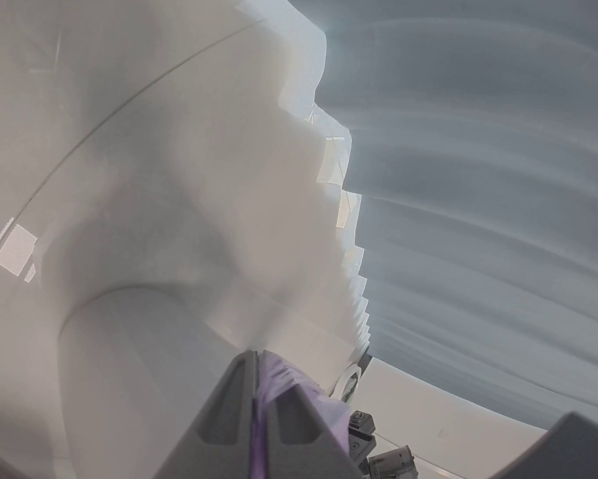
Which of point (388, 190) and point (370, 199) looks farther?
point (370, 199)

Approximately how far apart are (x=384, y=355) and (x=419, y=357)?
0.413 metres

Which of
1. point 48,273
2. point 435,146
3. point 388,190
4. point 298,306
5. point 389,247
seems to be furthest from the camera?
point 389,247

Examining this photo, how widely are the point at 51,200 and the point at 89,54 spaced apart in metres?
0.142

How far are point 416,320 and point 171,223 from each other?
3.129 ft

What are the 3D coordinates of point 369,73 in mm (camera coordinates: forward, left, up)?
(310, -120, 256)

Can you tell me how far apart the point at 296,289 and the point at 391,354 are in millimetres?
1248

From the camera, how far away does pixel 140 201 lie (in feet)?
0.655

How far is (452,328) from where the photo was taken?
765 millimetres

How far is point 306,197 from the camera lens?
17.84 inches

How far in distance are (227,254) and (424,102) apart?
1.145ft

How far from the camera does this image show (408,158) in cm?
44.0

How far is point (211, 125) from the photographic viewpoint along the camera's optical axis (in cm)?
24.5

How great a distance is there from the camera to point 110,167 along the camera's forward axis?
165 millimetres

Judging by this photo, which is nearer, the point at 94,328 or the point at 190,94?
the point at 94,328

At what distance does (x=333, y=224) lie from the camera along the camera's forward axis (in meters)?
0.586

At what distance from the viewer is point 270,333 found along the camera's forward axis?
48.1cm

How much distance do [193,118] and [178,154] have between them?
4.6 cm

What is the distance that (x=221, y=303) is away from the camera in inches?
13.32

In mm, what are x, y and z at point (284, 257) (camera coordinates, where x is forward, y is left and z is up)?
(444, 28, -36)

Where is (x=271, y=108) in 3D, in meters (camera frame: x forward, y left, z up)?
(0.317, 0.035, 0.200)

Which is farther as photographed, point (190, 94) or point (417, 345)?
point (417, 345)

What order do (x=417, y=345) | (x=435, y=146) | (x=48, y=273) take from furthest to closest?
(x=417, y=345), (x=435, y=146), (x=48, y=273)
